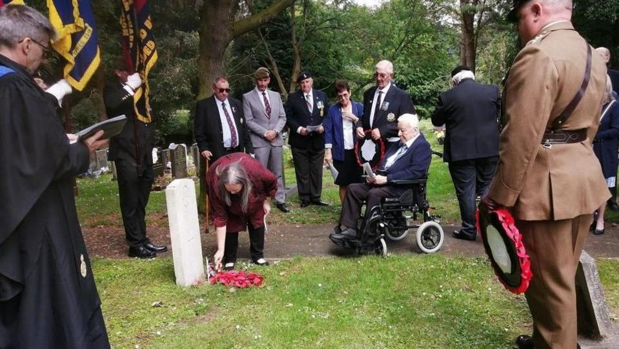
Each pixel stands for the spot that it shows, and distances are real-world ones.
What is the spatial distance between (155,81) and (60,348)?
1682 cm

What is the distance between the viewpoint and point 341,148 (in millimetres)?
7074

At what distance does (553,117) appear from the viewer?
2.74 m

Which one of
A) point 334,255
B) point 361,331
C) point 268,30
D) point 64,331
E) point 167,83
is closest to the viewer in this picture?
point 64,331

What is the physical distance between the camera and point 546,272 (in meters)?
2.79

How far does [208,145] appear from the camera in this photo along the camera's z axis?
6938mm

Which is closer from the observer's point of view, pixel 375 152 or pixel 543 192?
pixel 543 192

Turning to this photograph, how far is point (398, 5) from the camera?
22000mm

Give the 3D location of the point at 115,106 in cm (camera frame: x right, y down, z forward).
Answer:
(-220, -76, 551)

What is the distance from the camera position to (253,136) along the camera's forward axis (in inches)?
304

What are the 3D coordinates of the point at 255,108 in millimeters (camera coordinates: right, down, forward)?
(-854, -1031, 7660)

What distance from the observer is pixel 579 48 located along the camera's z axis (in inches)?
106

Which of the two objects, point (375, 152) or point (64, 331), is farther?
point (375, 152)

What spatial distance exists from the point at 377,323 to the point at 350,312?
11.1 inches

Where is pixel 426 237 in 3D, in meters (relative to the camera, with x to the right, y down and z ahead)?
(1.34, 0.72, 5.55)

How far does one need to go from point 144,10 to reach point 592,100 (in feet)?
16.9

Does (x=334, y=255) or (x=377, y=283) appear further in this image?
(x=334, y=255)

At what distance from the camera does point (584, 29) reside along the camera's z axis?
12.8 metres

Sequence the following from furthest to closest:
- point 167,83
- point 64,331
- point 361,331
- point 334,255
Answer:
point 167,83 → point 334,255 → point 361,331 → point 64,331

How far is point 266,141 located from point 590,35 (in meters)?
10.1

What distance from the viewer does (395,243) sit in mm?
5965

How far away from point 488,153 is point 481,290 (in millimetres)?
1908

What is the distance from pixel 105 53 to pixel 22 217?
14.6 meters
